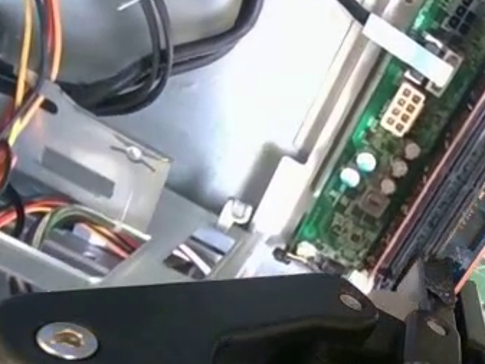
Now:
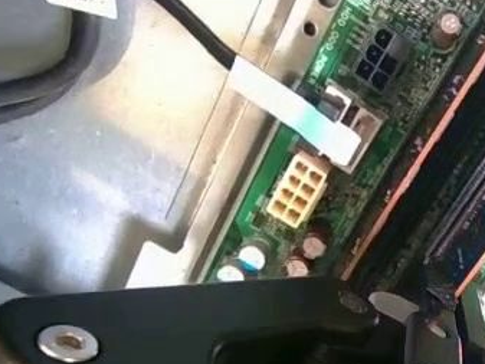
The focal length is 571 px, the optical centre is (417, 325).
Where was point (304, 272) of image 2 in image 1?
[403, 170]
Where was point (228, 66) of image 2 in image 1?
[362, 22]
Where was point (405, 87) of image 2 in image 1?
[476, 36]
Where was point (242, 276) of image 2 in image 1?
[358, 179]
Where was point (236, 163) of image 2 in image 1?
[351, 97]
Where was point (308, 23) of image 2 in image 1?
out of view
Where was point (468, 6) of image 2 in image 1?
out of view
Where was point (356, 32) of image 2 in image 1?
out of view
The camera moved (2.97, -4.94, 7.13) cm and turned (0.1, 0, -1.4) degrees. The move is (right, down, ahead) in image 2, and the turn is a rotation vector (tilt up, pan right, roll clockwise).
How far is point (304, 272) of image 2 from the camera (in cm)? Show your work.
Match in image 1: (403, 170)
Lens distortion: small
Without the rotation = (403, 170) rotated by (-0.1, 0, 1.4) degrees = (407, 171)
Parallax in x = 407 − 304 = 103 px
Pixels from centre = 407 − 417 = -10 px
Depth = (focal length × move right − pixels from centre × move ahead) / parallax = (571 × 2.97 − (-10) × 7.13) / 103 = (1695.87 − (-71.3)) / 103 = 1767.17 / 103 = 17.2 cm
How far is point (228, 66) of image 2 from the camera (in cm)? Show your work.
Match in image 1: (362, 22)
Lens distortion: small
Without the rotation = (362, 22) rotated by (-0.1, 0, 1.4) degrees = (369, 22)
Parallax in x = 369 − 228 = 141 px
Pixels from centre = 369 − 417 = -48 px
Depth = (focal length × move right − pixels from centre × move ahead) / parallax = (571 × 2.97 − (-48) × 7.13) / 141 = (1695.87 − (-342.24)) / 141 = 2038.11 / 141 = 14.5 cm
